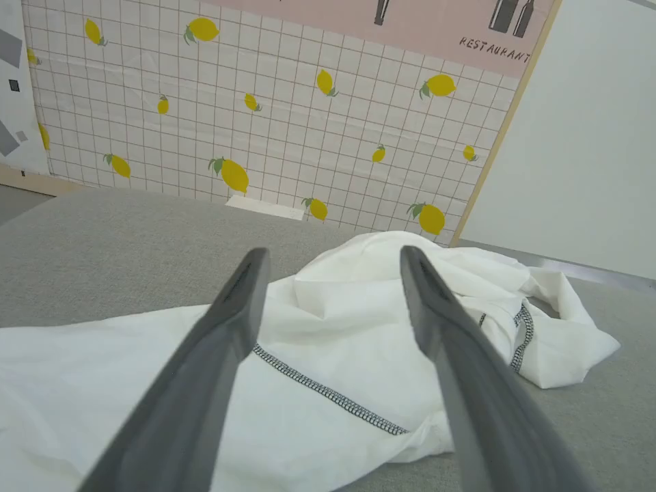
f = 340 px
Given the spot at column 342, row 102 and the spot at column 102, row 176, return the one closer to the camera. Answer: the spot at column 342, row 102
Compare the depth of the spot at column 74, row 434 and the spot at column 630, row 415. Which is farther? Answer: the spot at column 630, row 415
I want to know how far the spot at column 19, row 188 is from the camera. Answer: 104.5 cm
